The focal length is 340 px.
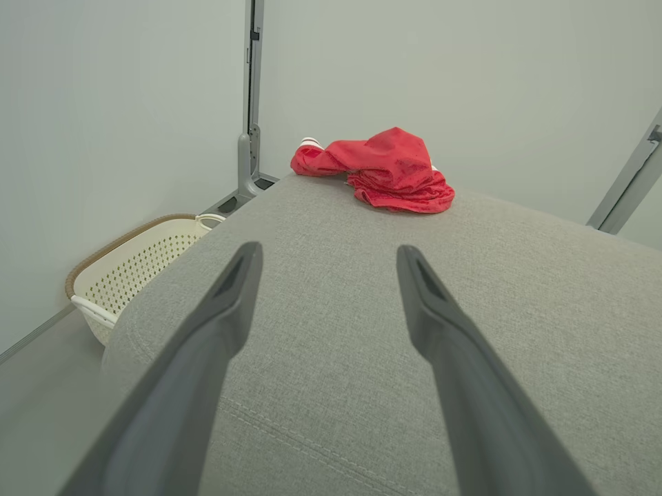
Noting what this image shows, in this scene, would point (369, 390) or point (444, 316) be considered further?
point (369, 390)

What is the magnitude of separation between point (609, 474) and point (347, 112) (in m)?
0.89

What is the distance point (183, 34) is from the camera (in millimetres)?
620

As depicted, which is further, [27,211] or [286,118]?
[286,118]

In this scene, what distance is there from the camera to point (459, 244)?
1.353ft

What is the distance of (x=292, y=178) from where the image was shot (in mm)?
534

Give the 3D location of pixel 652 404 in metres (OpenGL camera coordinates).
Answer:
(0.265, -0.129, -0.276)

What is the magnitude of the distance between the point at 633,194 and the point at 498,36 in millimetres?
490

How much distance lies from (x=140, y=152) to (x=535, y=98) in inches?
33.83

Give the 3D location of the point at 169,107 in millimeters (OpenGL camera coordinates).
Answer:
(-326, 285, -654)

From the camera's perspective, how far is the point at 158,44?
1.886 ft

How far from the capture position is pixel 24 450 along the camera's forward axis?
1.447ft

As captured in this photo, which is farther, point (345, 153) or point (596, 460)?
point (345, 153)

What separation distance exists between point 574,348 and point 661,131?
0.72 m

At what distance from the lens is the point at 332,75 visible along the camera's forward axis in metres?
0.89

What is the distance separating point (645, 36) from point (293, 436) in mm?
945

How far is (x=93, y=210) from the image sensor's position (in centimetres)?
56.7

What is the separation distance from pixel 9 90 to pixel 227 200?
1.998 ft

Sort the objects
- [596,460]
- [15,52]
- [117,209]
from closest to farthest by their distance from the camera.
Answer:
[596,460] < [15,52] < [117,209]

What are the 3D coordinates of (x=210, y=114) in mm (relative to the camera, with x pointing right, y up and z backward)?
(-288, 323, -781)

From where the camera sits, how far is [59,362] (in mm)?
532

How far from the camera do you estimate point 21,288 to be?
494 mm

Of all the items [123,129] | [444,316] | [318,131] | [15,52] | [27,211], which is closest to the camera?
[444,316]
